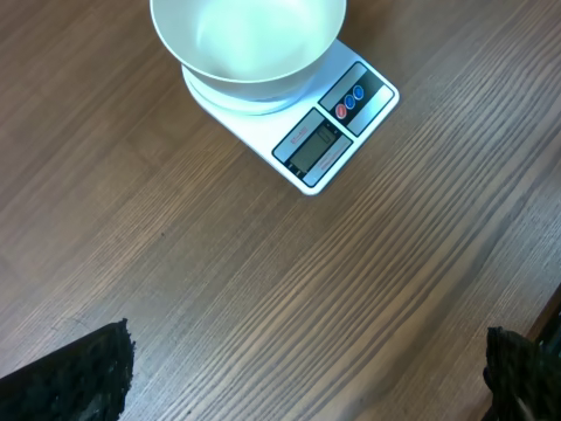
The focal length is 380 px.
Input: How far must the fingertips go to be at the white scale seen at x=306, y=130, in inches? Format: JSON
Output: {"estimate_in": 12.3}
